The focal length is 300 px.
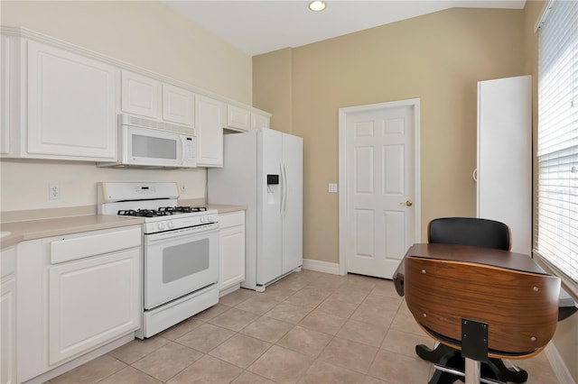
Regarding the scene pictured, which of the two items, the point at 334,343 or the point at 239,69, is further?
the point at 239,69

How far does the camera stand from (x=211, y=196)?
367 centimetres

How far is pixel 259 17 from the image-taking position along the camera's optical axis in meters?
3.45

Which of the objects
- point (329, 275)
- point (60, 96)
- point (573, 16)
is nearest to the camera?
point (573, 16)

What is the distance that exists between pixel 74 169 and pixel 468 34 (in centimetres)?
398

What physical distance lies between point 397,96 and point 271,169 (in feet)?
5.64

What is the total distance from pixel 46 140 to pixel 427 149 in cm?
347

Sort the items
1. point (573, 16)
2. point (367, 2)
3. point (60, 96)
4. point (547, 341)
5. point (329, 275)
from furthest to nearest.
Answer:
point (329, 275) > point (367, 2) > point (60, 96) > point (573, 16) > point (547, 341)

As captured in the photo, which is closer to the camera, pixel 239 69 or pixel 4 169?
pixel 4 169

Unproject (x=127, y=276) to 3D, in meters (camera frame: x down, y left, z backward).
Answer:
(0.61, 1.17, -2.20)

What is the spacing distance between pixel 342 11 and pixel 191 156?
2293mm

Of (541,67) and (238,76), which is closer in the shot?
(541,67)

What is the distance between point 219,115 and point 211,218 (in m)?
1.24

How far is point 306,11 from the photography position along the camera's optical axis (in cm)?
334

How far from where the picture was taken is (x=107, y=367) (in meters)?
1.99

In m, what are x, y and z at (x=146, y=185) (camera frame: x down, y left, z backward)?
(-0.07, 1.38, -2.96)

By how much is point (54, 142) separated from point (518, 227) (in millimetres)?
3700

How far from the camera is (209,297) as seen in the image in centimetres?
285

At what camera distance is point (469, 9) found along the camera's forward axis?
3191mm

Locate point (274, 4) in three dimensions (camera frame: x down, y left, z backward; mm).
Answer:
(-1979, 157, -3209)

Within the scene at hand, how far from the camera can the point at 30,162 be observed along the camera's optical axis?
2178 millimetres

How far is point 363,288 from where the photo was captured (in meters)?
3.47

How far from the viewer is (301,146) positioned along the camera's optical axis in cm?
402
